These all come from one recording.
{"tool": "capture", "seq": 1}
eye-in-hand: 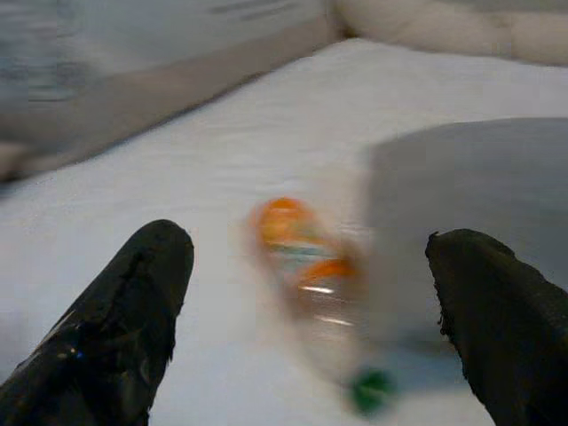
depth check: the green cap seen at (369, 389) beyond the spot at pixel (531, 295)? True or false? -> True
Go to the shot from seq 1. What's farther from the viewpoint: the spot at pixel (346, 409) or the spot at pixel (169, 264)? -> The spot at pixel (346, 409)
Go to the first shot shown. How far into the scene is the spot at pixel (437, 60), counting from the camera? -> About 90.6 cm
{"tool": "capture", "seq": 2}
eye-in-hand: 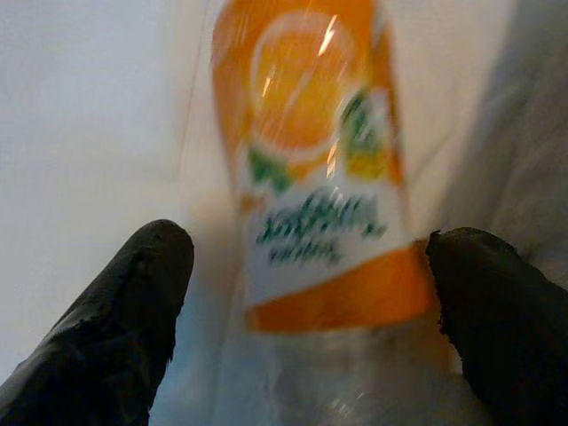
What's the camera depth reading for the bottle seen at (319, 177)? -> About 8.5 cm
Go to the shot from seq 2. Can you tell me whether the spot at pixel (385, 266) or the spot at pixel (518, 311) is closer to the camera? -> The spot at pixel (518, 311)
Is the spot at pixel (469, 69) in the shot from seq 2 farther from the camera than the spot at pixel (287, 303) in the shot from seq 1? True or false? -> False
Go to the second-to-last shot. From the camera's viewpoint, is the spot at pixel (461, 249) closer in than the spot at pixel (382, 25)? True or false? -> True
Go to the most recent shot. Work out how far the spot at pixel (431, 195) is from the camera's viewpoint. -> About 12.4 cm
